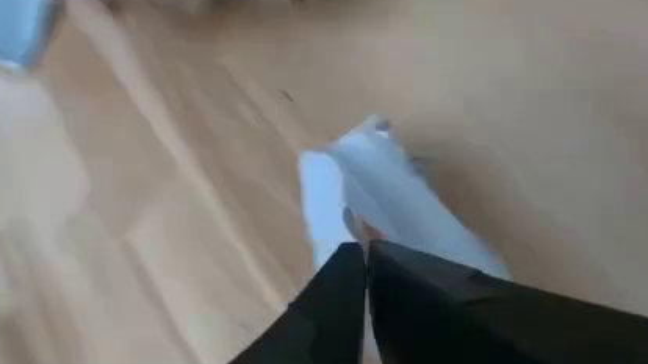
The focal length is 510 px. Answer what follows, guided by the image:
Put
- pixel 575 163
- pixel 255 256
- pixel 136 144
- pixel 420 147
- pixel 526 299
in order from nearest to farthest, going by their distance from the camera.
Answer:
pixel 526 299 → pixel 575 163 → pixel 420 147 → pixel 255 256 → pixel 136 144

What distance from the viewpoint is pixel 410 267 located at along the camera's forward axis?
0.09 m

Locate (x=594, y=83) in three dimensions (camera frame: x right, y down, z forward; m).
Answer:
(0.067, -0.024, 0.125)

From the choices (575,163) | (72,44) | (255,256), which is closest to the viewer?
(575,163)

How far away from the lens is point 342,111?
0.535 feet

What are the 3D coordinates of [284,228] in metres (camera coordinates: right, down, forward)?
(-0.014, 0.016, 0.175)

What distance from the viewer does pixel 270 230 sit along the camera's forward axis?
0.18 metres

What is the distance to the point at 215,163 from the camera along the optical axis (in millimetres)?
193

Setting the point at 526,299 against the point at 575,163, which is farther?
the point at 575,163

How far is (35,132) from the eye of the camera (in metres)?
0.26

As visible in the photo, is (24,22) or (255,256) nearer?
(255,256)

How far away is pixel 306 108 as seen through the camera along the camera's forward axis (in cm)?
17.1

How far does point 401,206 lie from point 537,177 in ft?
0.12

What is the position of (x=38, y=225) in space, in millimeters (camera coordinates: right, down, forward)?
(-149, 23, 260)

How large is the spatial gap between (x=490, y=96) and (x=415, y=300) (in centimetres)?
8.1

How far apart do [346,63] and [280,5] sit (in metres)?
0.04

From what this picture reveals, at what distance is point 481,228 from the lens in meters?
0.14

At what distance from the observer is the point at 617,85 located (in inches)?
4.80

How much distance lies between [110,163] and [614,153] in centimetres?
19.8

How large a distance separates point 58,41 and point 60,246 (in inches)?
4.08

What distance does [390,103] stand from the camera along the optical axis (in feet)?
0.51

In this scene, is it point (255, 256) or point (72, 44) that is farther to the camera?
point (72, 44)

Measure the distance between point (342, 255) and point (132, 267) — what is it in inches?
6.01
